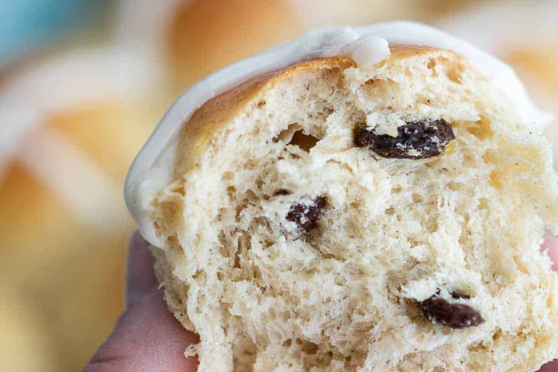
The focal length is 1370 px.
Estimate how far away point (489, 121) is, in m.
0.20
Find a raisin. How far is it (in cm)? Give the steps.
Position in the image: (408, 140)
Edges: (355, 143), (454, 136)
Apparent span = √((454 - 355)² + (143 - 136)²) = 99 px
Actual span ≈ 1.4 cm
Depth = focal length × actual span / apparent span = 1370 × 1.4 / 99 = 19.4 cm
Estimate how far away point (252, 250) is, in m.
0.19
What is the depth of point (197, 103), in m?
0.20
